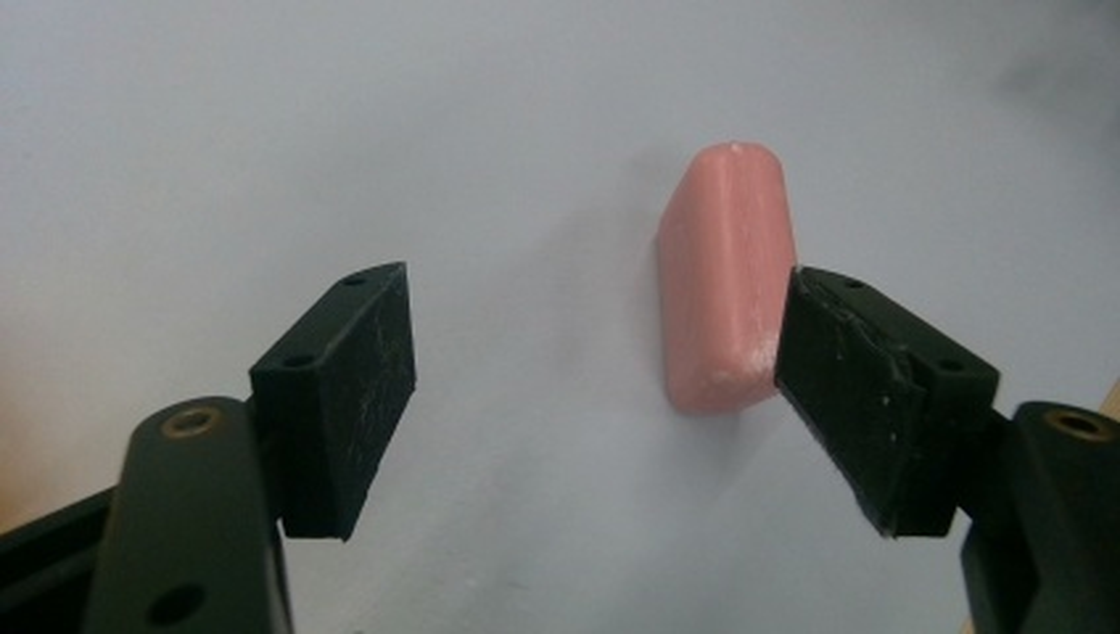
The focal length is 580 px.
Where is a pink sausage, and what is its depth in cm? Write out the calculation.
Pixel: (725, 233)
Edges: (726, 143), (726, 410)
Span in the image = 410 - 143 = 267 px
True span ≈ 8.2 cm
Depth = focal length · true span / span in the image = 580 · 8.2 / 267 = 17.8 cm
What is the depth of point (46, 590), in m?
0.059
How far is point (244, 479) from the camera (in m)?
0.062
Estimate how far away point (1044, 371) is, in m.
0.218
